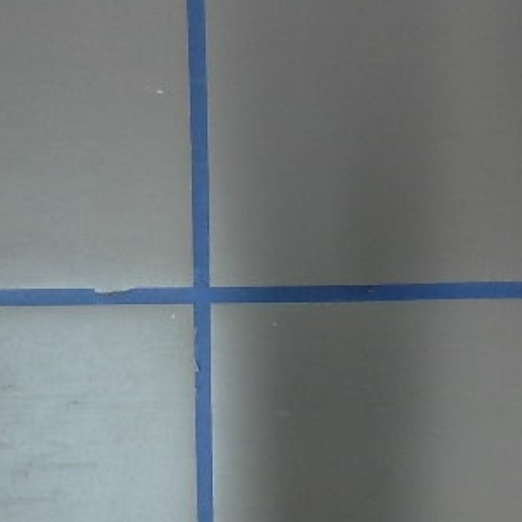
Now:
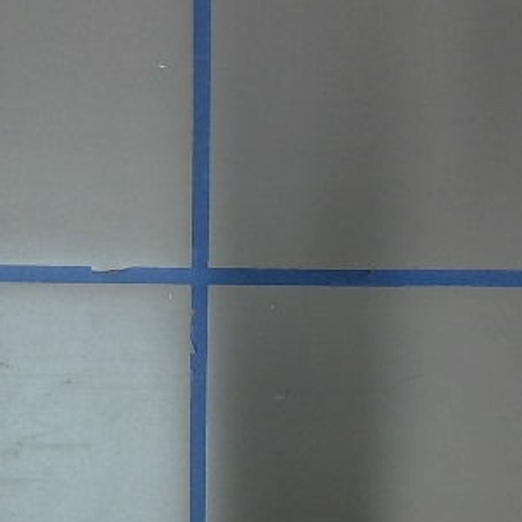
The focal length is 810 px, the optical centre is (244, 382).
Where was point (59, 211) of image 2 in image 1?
[62, 235]
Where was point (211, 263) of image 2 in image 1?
[213, 282]
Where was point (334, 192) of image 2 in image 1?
[333, 209]
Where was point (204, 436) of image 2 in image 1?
[211, 454]
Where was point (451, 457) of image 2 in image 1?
[460, 471]
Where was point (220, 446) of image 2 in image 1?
[226, 464]
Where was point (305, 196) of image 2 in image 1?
[304, 213]
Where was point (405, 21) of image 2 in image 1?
[399, 38]
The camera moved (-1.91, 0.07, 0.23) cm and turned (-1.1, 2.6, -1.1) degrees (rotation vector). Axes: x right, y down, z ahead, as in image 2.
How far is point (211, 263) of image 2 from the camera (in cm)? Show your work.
Same point in image 1: (213, 282)
Lens distortion: small
Corrected for the turn = (213, 282) rotated by (1.1, -2.6, 1.1) degrees = (178, 265)
Disparity in x = 178 - 211 = -33 px
Pixels from centre = 178 - 244 = -66 px
Depth = (focal length * move right - pixels from centre * move ahead) / disparity = (810 * (-1.91) - (-66) * 0.23) / (-33) = (-1547.1 - (-15.18)) / (-33) = -1531.92 / (-33) = 46.4 cm
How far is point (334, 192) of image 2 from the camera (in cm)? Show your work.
Same point in image 1: (333, 209)
Lens distortion: small
Corrected for the turn = (333, 209) rotated by (1.1, -2.6, 1.1) degrees = (300, 195)
Disparity in x = 300 - 334 = -34 px
Pixels from centre = 300 - 244 = 56 px
Depth = (focal length * move right - pixels from centre * move ahead) / disparity = (810 * (-1.91) - 56 * 0.23) / (-34) = (-1547.1 - 12.88) / (-34) = -1559.98 / (-34) = 45.9 cm
